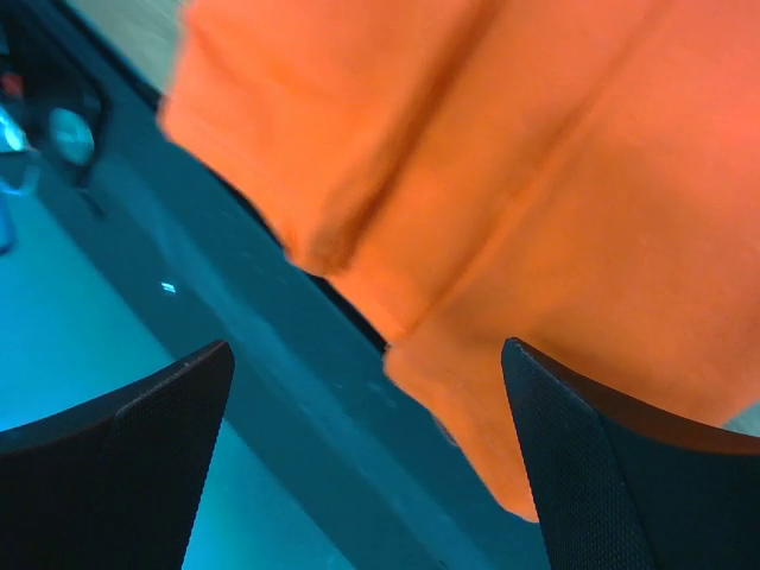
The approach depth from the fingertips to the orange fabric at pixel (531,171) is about 3.9 cm.
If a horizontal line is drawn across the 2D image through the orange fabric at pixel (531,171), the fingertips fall below it.
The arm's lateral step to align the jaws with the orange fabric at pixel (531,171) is 5.2 cm to the right.
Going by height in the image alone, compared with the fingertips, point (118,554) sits lower.
